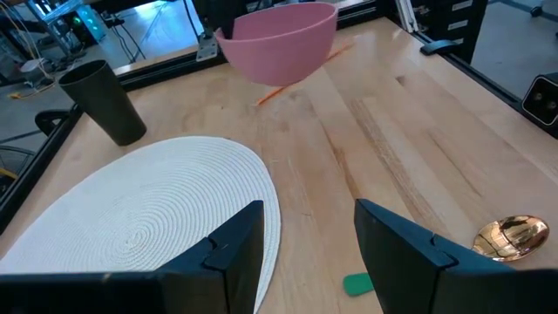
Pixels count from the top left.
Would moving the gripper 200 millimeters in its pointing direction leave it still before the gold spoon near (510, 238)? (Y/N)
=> N
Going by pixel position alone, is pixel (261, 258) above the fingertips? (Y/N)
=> N.
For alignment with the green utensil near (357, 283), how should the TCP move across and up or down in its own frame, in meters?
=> To line the gripper up with the green utensil near (357, 283) in its own frame, it should move 0.061 meters right and 0.140 meters down.
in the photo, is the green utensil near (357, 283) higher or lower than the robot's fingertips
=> The green utensil near (357, 283) is lower in the photo.
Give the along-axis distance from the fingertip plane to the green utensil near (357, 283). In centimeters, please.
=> The green utensil near (357, 283) is 11.0 centimeters ahead.
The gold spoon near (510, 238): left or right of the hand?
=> Pretty sure it's right.
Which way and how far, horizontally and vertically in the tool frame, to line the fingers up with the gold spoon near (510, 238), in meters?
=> To line the gripper up with the gold spoon near (510, 238) in its own frame, it should move 0.191 meters right and 0.093 meters down.
